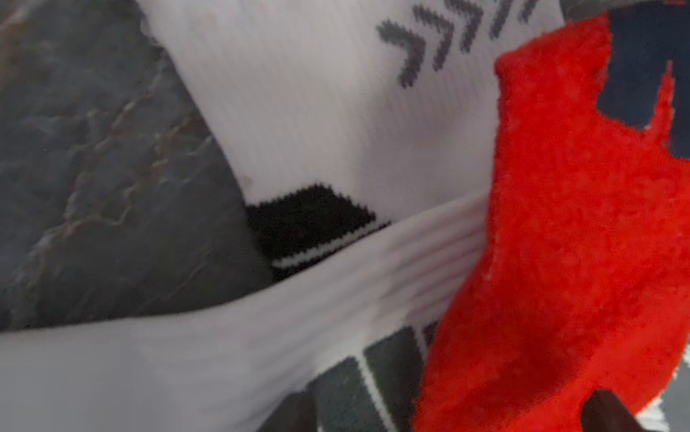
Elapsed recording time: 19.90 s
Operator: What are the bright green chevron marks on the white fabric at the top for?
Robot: The chevrons are dark grey, not green.
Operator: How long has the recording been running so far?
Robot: 19.90 s
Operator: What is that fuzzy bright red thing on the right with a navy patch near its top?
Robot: It is a red sock with a navy patch.
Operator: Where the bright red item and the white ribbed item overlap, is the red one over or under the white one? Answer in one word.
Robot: Over
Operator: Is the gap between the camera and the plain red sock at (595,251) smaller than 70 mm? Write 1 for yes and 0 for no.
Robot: 0
